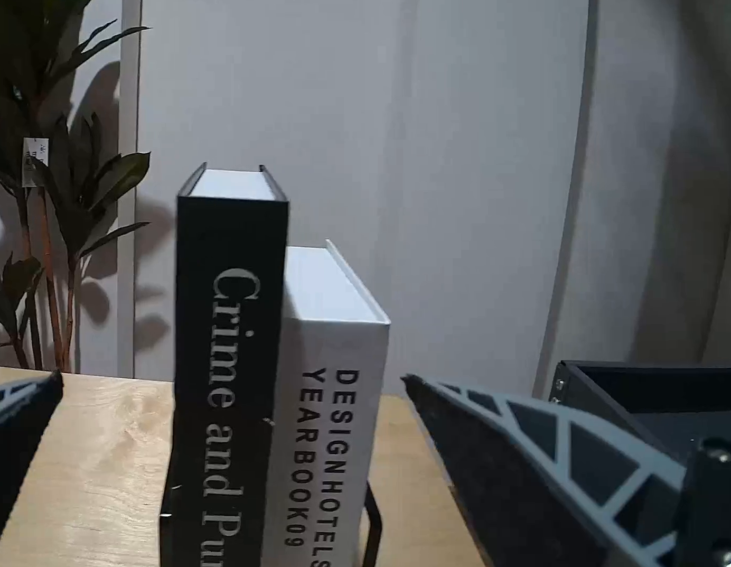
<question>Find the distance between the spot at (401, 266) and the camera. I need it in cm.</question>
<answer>about 152.7 centimeters</answer>
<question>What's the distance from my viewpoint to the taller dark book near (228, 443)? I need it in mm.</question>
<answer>about 199 millimeters</answer>
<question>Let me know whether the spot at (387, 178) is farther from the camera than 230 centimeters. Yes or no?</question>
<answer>no</answer>
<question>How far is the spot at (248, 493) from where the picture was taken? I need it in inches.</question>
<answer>about 8.2 inches</answer>
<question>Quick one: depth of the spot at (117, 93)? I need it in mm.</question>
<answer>about 1254 millimeters</answer>
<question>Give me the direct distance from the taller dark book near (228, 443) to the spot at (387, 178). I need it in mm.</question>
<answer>about 1473 millimeters</answer>
